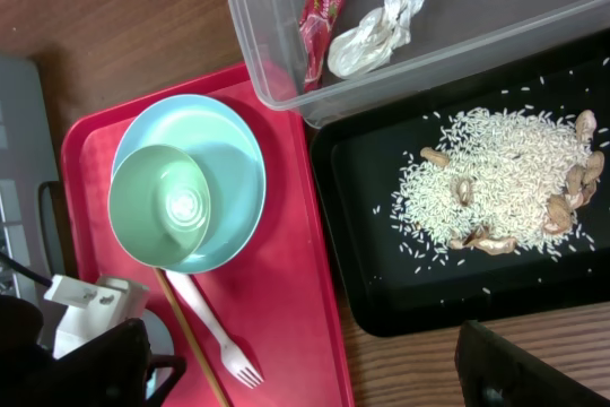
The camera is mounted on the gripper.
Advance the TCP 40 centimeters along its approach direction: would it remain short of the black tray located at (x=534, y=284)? Nope.
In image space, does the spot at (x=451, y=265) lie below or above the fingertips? Above.
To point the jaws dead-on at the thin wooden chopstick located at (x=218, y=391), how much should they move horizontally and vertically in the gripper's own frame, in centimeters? Left: 8.9 centimeters, down: 27.2 centimeters.
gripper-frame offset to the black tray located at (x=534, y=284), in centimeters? Right: 19.2 centimeters, down: 11.5 centimeters, forward: 17.6 centimeters.
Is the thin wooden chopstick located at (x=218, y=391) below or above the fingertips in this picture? Below.
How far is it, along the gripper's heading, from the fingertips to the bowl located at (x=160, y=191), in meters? 0.298 meters.
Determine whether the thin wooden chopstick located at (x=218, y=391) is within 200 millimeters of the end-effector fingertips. Nope.
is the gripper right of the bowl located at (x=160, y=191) Yep.
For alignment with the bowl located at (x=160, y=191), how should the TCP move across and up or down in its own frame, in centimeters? Left: 15.6 centimeters, down: 8.4 centimeters.
